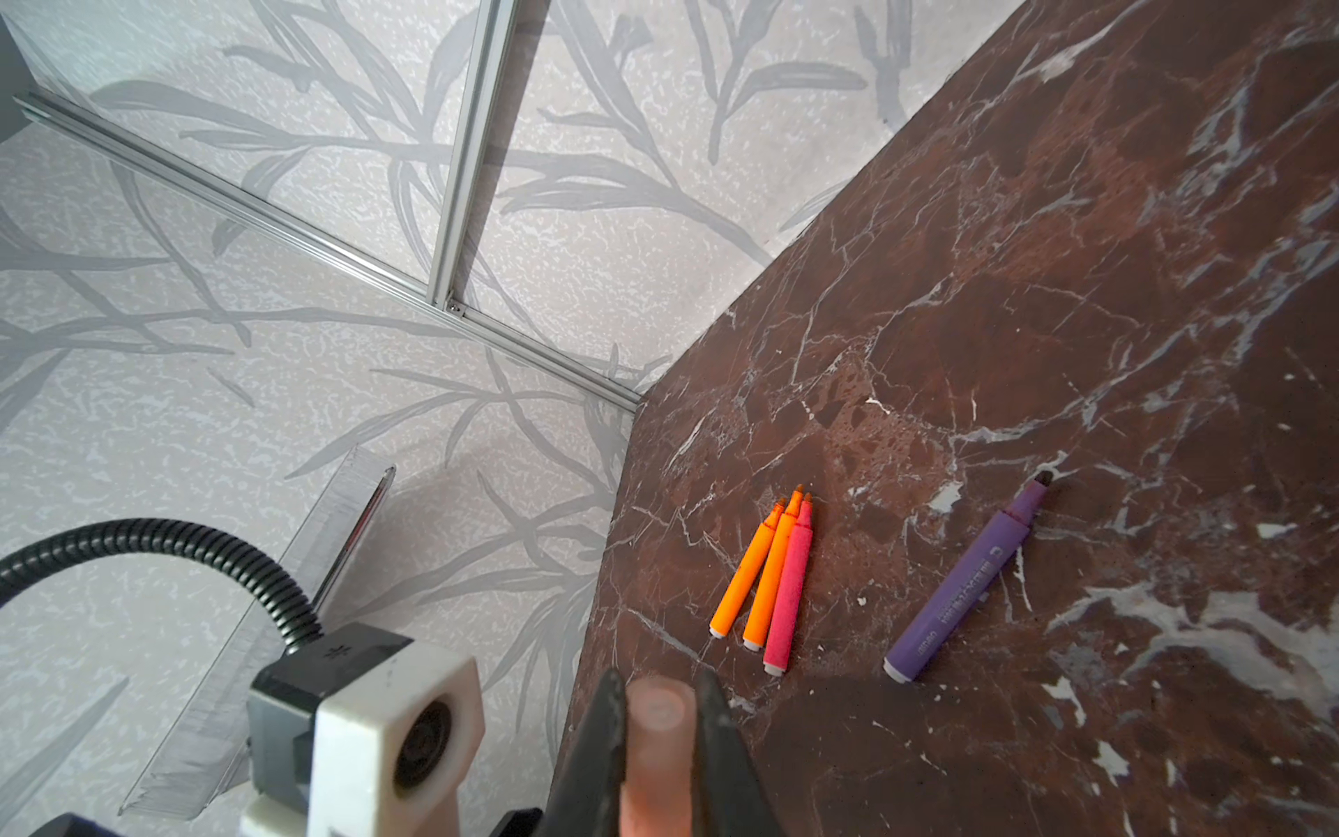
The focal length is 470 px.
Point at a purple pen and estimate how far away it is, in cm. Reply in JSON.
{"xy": [964, 579], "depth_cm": 23.5}
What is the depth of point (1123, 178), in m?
0.25
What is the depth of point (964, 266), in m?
0.33
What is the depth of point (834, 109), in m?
0.50
